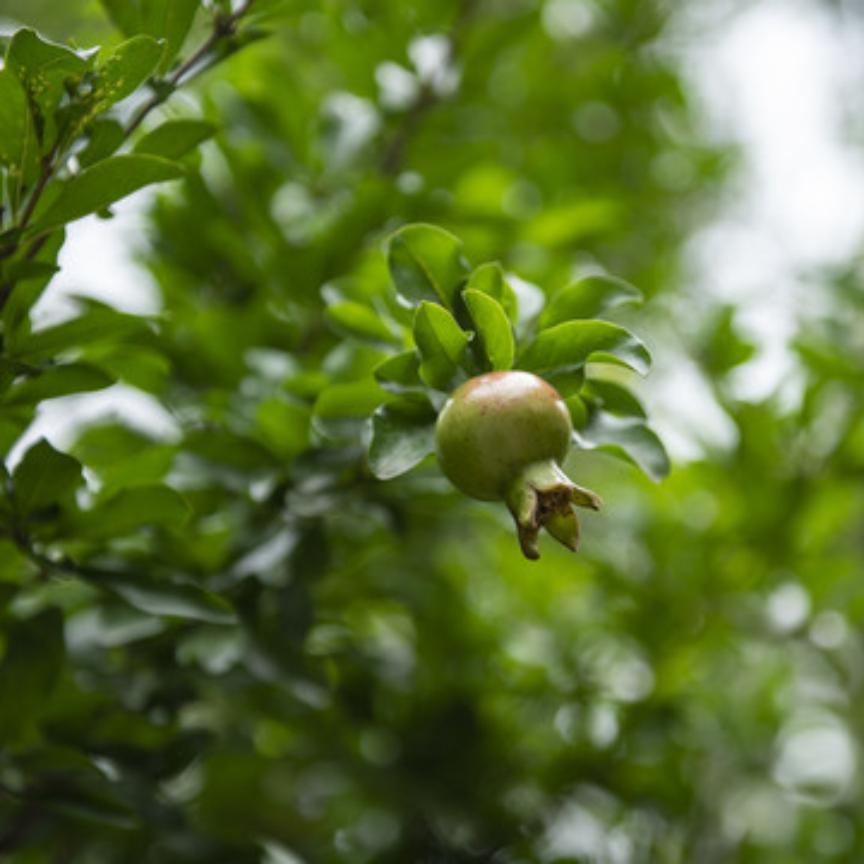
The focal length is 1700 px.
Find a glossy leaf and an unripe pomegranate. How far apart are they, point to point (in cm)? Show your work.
Glossy leaf: pixel (104, 188), depth ≈ 53.0 cm
Unripe pomegranate: pixel (514, 452), depth ≈ 49.2 cm
Offset across the image ≈ 15.2 cm
Depth offset = 53.0 − 49.2 = 3.8 cm
Distance = √(offset across the image² + depth offset²) = √(15.2² + 3.8²) = 15.7 cm
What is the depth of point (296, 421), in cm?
63.2
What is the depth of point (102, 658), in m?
0.700
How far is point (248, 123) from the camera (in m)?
0.769
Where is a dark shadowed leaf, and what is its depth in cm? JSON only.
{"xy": [164, 596], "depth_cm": 59.3}
